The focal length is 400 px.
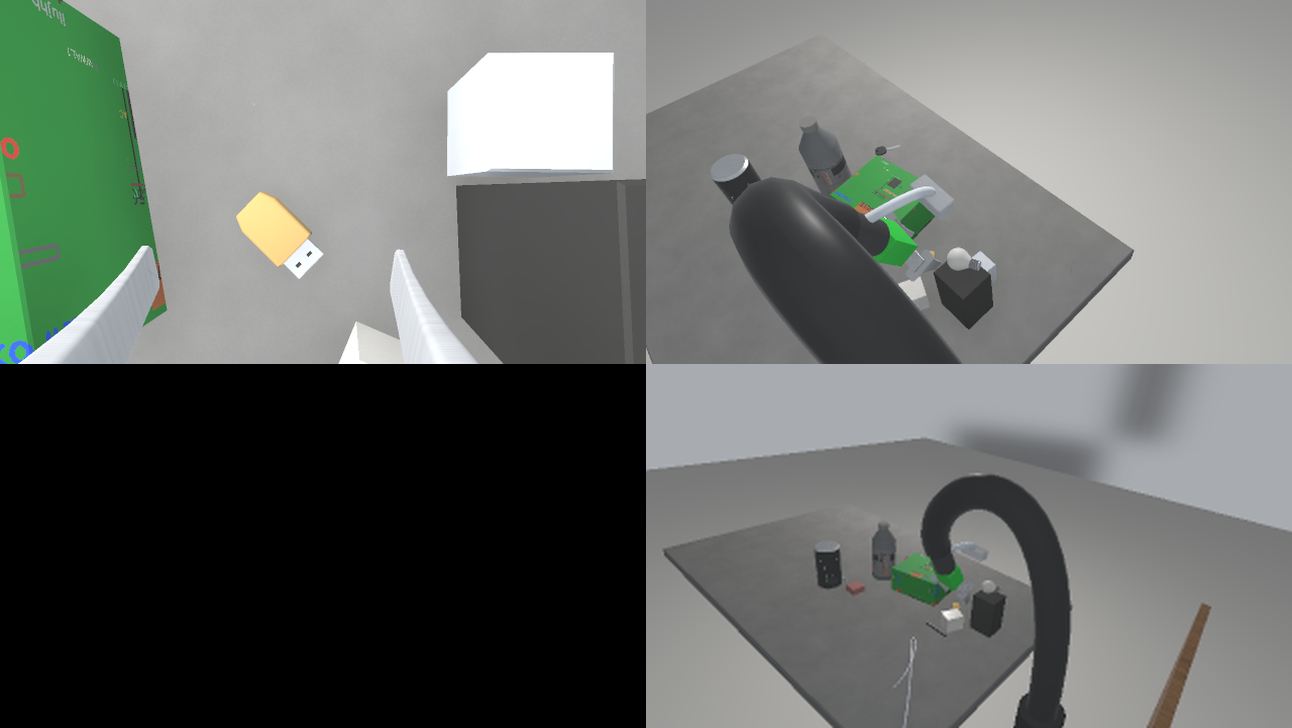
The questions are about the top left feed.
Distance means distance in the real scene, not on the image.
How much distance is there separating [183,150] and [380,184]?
8.5 centimetres

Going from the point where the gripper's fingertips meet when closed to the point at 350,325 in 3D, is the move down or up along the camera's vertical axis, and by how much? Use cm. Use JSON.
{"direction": "down", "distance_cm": 3.4}

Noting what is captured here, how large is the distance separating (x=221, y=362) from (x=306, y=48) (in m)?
0.136

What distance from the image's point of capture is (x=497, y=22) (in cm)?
16.4

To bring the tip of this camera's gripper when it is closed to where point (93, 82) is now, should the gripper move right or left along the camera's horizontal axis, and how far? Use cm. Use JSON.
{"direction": "left", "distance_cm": 7.0}

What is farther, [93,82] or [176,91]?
[176,91]

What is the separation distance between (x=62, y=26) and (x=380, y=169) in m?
0.125

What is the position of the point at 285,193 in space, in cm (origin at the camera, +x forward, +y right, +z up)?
(16.8, -1.6, -0.5)

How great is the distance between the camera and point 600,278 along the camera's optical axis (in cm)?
7.2

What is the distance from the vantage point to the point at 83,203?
0.129m

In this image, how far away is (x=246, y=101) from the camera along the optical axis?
16.9 cm

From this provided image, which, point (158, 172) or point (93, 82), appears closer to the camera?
point (93, 82)

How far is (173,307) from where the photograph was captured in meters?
0.170

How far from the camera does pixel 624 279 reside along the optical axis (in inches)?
2.59

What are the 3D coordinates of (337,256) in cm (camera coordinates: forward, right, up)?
(16.6, 0.6, -3.1)

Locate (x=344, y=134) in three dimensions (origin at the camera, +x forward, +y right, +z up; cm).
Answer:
(16.7, 0.9, 2.0)

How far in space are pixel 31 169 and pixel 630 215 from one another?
5.42 inches

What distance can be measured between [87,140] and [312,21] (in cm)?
9.8

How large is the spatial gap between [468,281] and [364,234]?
44 mm

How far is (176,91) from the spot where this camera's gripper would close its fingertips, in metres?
0.095

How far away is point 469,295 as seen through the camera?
15.1 centimetres

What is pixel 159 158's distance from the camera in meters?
0.171

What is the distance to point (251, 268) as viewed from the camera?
0.552ft

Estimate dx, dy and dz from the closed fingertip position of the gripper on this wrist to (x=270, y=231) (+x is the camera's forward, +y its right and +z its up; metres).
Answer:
(0.038, -0.006, 0.006)
